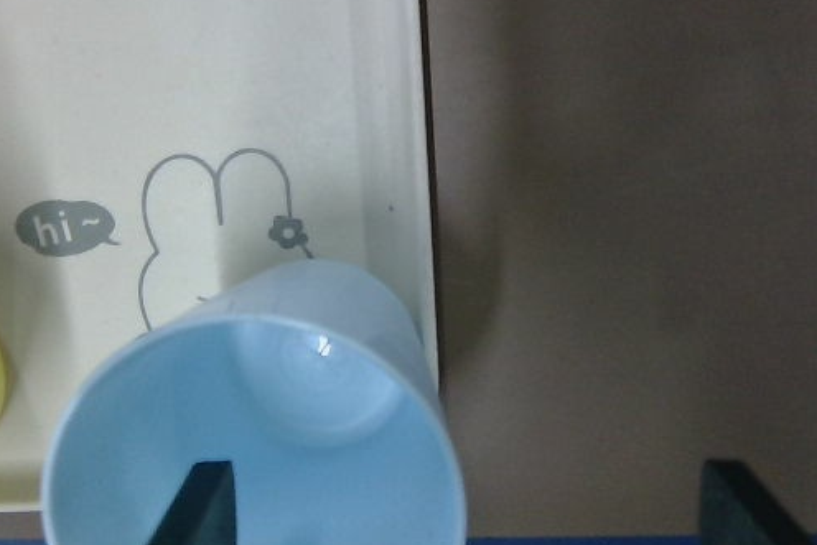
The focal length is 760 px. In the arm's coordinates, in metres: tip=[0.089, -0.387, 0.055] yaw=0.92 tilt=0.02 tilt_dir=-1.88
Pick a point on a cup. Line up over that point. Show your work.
Cup: at (297, 379)
Spot straight below the gripper: (475, 476)
Offset right in the picture ~ -0.049 m
Offset up in the picture ~ -0.001 m
Picture right, in the arm's axes = (cos(yaw), sin(yaw)) = (cos(0.92), sin(0.92)) = (0.606, 0.796)
Picture up, in the arm's axes = (-sin(yaw), cos(yaw)) = (-0.796, 0.606)
Move = offset right * picture right + offset up * picture up = -0.049 * (0.606, 0.796) + (-0.001) * (-0.796, 0.606) = (-0.029, -0.040) m
New position = tip + move = (0.089, -0.387) + (-0.029, -0.040) = (0.060, -0.427) m
Distance to move = sqrt((-0.029)**2 + (-0.040)**2) = 0.049 m
Lined up before the move (within 0.02 m)? 0.049 >= 0.02, so no
